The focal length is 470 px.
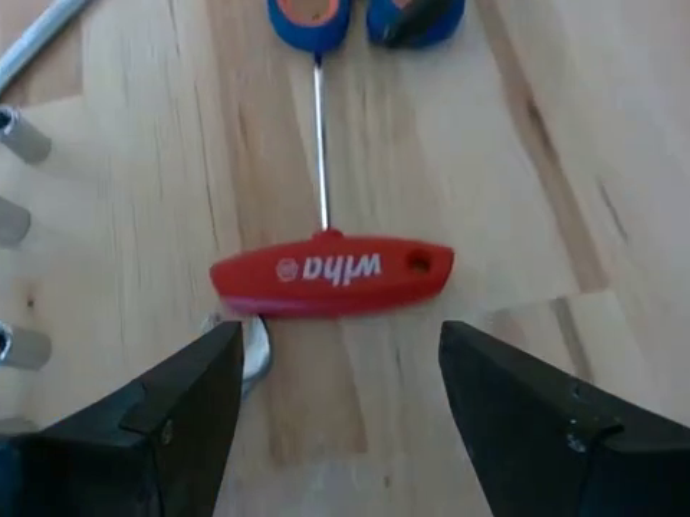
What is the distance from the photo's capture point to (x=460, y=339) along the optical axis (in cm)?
9.8

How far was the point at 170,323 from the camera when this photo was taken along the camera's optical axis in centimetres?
15.7

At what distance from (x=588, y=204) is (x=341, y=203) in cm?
8.4

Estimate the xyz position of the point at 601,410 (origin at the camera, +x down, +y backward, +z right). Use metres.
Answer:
(0.021, -0.068, 0.036)

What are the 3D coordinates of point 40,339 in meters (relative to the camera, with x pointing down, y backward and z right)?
(0.028, -0.153, -0.106)

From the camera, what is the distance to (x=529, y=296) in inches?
6.12

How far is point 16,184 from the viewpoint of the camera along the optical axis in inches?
6.96

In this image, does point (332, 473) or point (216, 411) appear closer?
point (216, 411)

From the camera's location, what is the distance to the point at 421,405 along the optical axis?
0.146 metres

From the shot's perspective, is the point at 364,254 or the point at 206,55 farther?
the point at 206,55

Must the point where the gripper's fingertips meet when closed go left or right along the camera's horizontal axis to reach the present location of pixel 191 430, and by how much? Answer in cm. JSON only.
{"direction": "left", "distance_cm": 2.4}

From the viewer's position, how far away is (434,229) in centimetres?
16.4

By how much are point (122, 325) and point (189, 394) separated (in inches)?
4.14

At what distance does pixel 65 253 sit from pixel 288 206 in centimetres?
8.6

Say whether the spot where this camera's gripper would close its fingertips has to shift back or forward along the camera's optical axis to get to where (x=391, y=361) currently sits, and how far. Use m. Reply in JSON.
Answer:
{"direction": "forward", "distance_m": 0.041}

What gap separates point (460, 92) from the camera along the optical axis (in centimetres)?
18.0

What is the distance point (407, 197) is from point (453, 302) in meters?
0.040

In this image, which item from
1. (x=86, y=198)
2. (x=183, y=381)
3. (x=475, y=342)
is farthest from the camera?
(x=86, y=198)

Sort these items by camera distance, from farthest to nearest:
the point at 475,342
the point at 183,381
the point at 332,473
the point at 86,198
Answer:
the point at 86,198
the point at 332,473
the point at 475,342
the point at 183,381

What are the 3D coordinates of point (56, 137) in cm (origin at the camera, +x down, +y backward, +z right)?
(-5.0, -18.3, -11.9)

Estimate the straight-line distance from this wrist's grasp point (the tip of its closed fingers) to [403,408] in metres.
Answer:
0.048

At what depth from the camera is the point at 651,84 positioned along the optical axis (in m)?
0.177

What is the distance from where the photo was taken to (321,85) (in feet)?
0.600

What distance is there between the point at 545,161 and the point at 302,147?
0.087m

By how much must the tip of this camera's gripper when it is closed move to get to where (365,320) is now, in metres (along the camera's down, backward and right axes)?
(0.001, -0.045, 0.006)

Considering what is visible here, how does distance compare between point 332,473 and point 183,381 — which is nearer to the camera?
point 183,381

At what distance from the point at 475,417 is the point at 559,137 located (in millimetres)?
121
